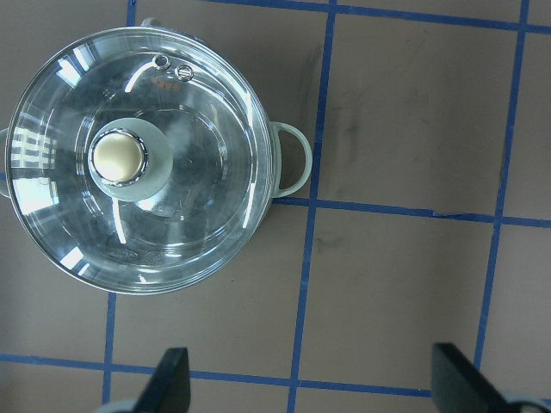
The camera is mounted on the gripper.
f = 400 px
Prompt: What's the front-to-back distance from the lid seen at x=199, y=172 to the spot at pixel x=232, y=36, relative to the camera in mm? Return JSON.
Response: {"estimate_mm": 75}

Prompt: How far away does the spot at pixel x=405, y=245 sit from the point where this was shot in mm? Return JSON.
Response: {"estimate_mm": 509}

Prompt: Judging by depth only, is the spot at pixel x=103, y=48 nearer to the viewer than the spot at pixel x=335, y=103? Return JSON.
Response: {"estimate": true}

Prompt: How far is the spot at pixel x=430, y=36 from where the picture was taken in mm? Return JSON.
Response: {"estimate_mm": 487}

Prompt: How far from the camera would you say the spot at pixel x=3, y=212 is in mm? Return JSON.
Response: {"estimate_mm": 499}

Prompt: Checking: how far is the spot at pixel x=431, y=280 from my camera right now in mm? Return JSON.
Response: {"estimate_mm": 513}

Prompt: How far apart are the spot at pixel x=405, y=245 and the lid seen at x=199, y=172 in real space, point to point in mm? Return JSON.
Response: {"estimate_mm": 277}

